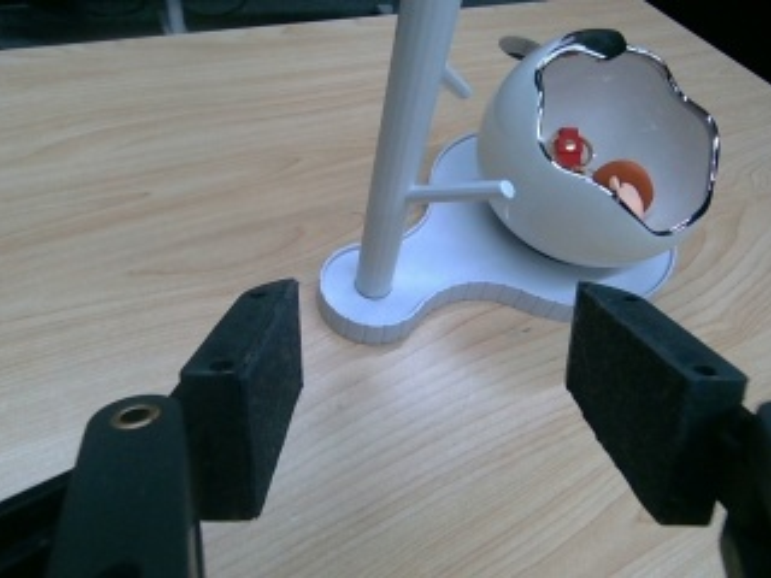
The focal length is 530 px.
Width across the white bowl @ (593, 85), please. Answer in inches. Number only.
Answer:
4.9
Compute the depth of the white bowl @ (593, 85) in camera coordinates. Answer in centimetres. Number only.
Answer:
32.7
